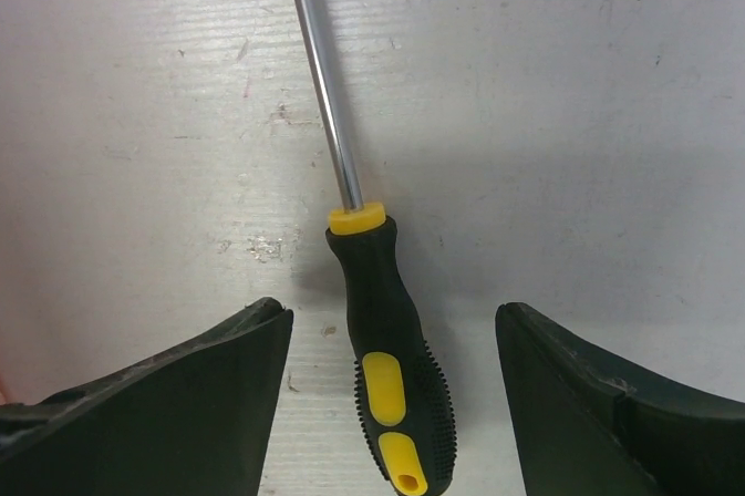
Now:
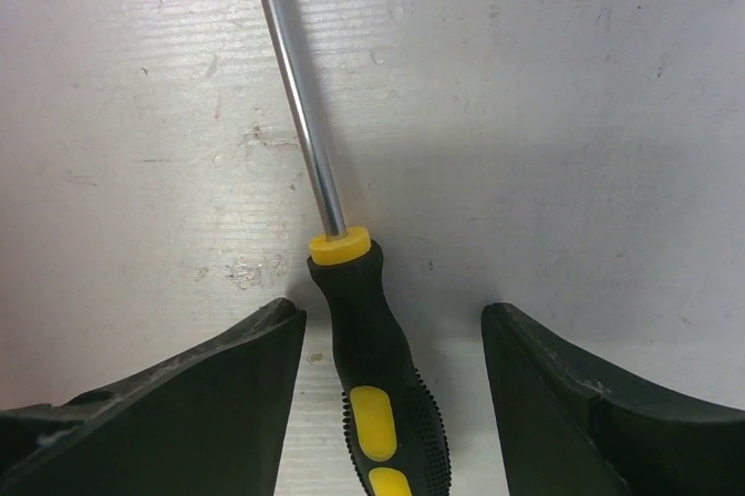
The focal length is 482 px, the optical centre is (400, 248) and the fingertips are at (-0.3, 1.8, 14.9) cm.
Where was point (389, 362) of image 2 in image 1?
[400, 330]
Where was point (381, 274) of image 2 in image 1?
[394, 247]
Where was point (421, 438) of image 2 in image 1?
[428, 405]
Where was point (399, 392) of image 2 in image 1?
[409, 360]
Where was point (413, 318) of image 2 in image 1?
[423, 293]
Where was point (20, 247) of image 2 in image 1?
[57, 218]
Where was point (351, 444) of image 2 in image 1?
[362, 411]
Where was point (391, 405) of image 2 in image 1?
[401, 372]
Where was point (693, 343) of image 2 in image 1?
[690, 324]
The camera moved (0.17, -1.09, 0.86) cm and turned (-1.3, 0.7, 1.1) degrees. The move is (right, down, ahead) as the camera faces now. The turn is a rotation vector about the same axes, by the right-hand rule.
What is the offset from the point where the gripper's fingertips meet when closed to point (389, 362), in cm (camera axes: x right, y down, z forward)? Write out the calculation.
In image 1: (400, 330)
Lens distortion: small
Without the rotation = (400, 330) rotated by (1.3, -0.7, -1.1) degrees = (396, 319)
Disparity in y = 319 - 362 = -43 px
Pixels from centre = 319 - 248 = 71 px
Depth = (focal length × move down - pixels from centre × move ahead) / disparity = (482 × (-1.09) - 71 × 0.86) / (-43) = (-525.38 - 61.06) / (-43) = -586.44 / (-43) = 13.6 cm
Right of the camera = (x - centre x) × depth / focal length = (389 - 400) × 13.6 / 482 = -0.3 cm
Down from the camera = (y - centre y) × depth / focal length = (362 - 248) × 13.6 / 482 = 3.2 cm
From the fingertips = (right, down, depth) - fingertips = (-0.3, 3.2, 13.6) - (-0.3, 1.8, 14.9) = (0.0, 1.4, -1.3) cm
Between the fingers? yes
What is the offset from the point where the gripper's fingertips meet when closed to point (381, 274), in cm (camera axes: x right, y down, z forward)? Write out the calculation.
In image 1: (394, 247)
Lens distortion: small
Without the rotation = (394, 247) rotated by (1.3, -0.7, -1.1) degrees = (388, 236)
Disparity in y = 236 - 274 = -38 px
Pixels from centre = 236 - 248 = -12 px
Depth = (focal length × move down - pixels from centre × move ahead) / disparity = (482 × (-1.09) - (-12) × 0.86) / (-38) = (-525.38 - (-10.32)) / (-38) = -515.06 / (-38) = 13.6 cm
Right of the camera = (x - centre x) × depth / focal length = (381 - 400) × 13.6 / 482 = -0.5 cm
Down from the camera = (y - centre y) × depth / focal length = (274 - 248) × 13.6 / 482 = 0.7 cm
From the fingertips = (right, down, depth) - fingertips = (-0.5, 0.7, 13.6) - (-0.3, 1.8, 14.9) = (-0.2, -1.1, -1.3) cm
Between the fingers? maybe
